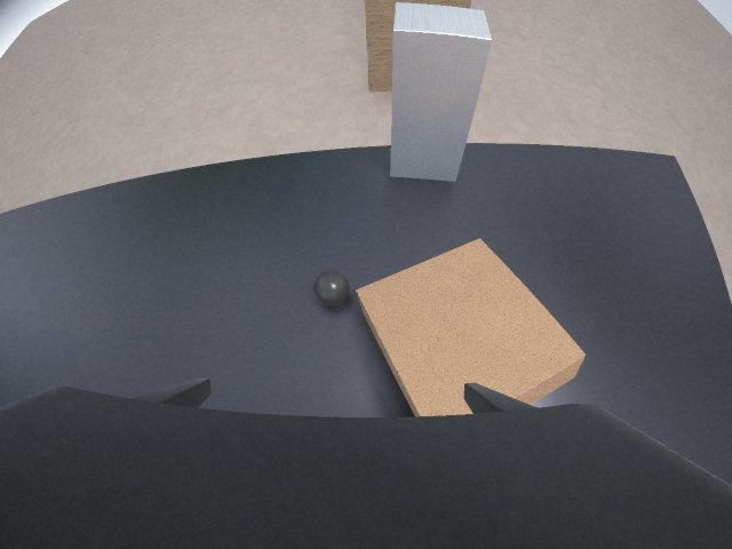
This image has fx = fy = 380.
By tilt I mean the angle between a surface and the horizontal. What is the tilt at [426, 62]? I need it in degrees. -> 90
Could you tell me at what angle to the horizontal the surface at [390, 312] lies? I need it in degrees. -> 25
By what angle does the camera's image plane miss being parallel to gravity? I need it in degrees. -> 68
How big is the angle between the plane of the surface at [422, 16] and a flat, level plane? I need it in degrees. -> 0
